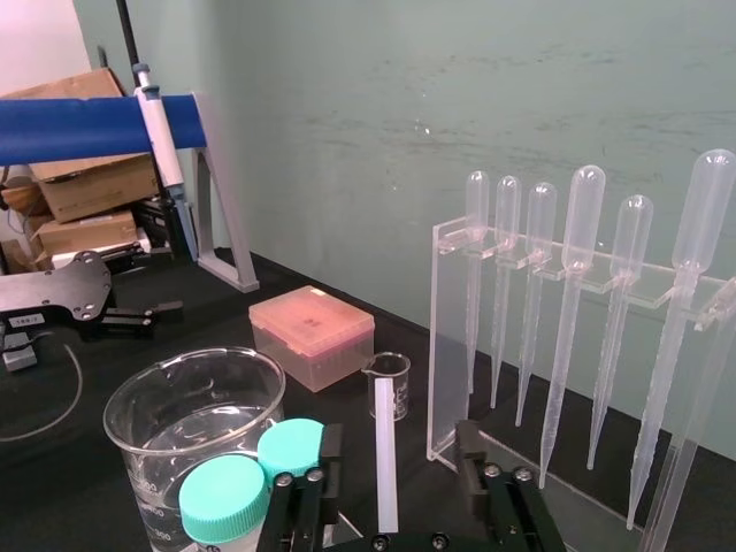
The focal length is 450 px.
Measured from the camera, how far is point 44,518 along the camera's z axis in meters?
0.314

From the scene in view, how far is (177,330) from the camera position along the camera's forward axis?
0.561m

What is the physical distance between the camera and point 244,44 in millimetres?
1137

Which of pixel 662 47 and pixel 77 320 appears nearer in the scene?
pixel 77 320

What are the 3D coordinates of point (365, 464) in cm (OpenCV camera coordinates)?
(-0.6, 14.2, 35.4)

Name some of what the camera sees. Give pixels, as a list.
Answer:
- stirring rod [384, 460]

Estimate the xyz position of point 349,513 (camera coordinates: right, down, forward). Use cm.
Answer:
(-1.6, 16.0, 31.3)

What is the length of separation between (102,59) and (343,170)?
1.764 metres

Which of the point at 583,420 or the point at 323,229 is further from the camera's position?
the point at 323,229

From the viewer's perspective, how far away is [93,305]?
35.0cm

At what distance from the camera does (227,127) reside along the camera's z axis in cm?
133.6

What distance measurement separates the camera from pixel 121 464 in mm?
357

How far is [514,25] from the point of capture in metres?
0.629

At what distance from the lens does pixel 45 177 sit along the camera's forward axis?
149.8 centimetres

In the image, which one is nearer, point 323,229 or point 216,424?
point 216,424

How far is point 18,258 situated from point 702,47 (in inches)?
90.30

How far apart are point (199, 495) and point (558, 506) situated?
0.241 metres

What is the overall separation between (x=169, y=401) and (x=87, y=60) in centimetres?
258.9
